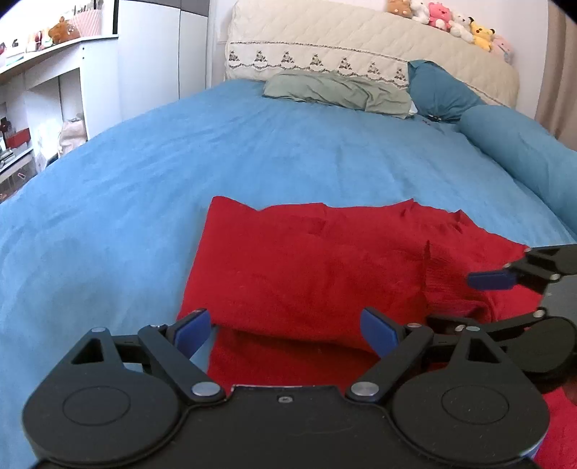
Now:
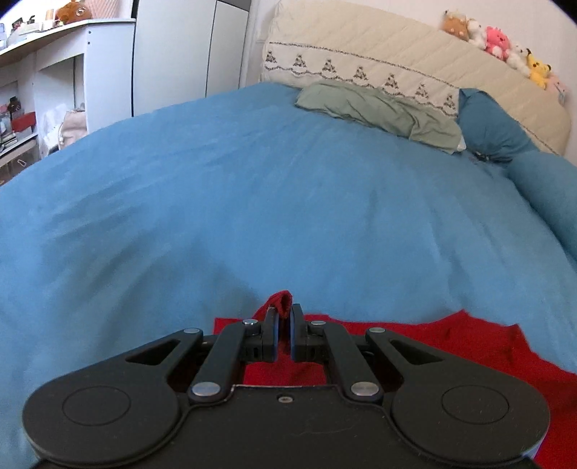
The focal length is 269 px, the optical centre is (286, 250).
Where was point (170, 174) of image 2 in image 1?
[185, 149]
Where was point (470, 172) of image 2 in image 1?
[421, 130]
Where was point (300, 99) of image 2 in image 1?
[266, 89]
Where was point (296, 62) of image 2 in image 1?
[257, 58]
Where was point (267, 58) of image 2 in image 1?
[230, 58]
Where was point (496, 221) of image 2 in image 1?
[443, 160]
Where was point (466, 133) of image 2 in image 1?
[417, 100]
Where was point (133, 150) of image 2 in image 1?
[147, 139]
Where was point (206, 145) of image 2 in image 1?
[203, 130]
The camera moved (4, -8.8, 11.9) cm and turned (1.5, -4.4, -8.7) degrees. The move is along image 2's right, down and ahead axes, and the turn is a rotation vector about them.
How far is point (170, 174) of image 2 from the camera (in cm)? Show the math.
In image 1: (185, 149)
Lens distortion: too large to triangulate
Depth ≈ 33.2 cm
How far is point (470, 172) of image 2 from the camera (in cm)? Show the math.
In image 1: (421, 130)
Lens distortion: too large to triangulate
Depth ≈ 64.5 cm
